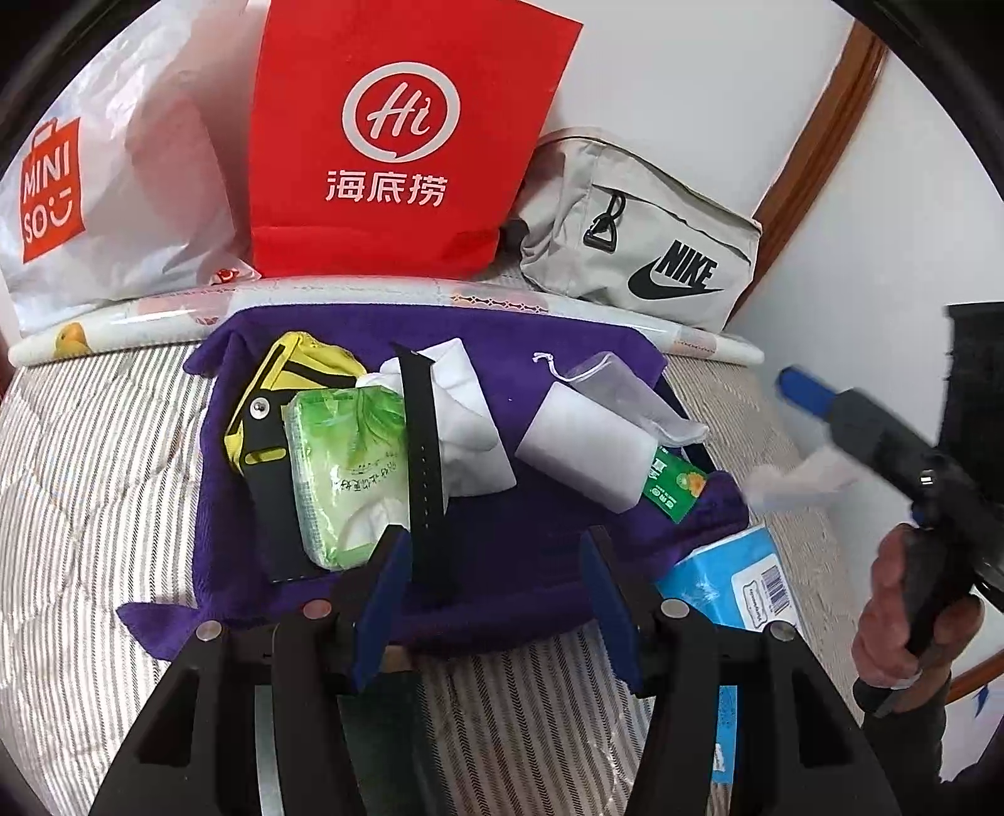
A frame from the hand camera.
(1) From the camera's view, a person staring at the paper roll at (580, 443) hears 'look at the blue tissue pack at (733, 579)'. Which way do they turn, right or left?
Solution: Right
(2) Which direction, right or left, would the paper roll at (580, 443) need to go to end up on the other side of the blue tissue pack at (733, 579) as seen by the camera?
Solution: Right
